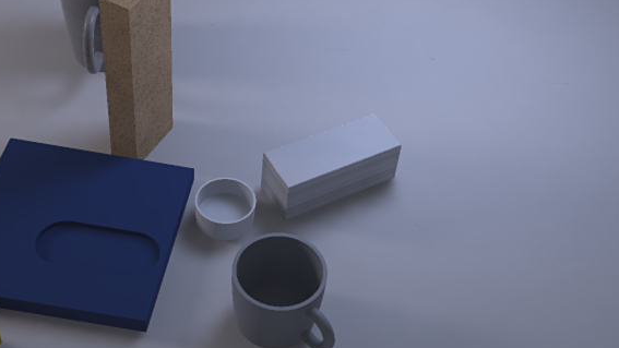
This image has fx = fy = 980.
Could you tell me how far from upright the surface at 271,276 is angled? around 7°
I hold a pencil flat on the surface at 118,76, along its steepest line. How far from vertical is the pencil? around 0°
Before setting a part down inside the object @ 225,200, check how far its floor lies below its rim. around 2.0 centimeters
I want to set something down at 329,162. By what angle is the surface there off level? around 0°
